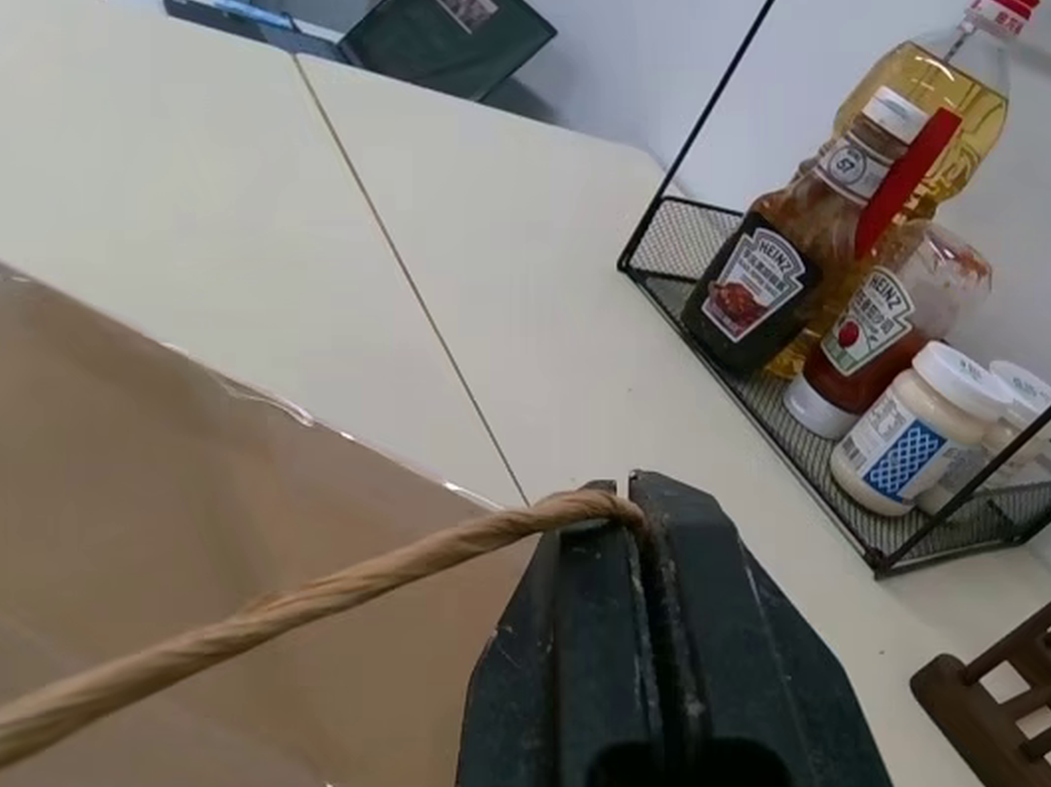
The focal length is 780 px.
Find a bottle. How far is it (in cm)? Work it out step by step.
Position in the image: (754, 298)
Endpoints: (708, 350), (910, 106)
Size in pixels = √((910 - 708)² + (350 - 106)²) = 317 px
True size ≈ 18.4 cm
Depth = focal length · true size / size in pixels = 780 · 18.4 / 317 = 45.3 cm
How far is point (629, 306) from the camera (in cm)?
54.5
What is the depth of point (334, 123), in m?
0.556
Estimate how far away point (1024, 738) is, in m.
0.342
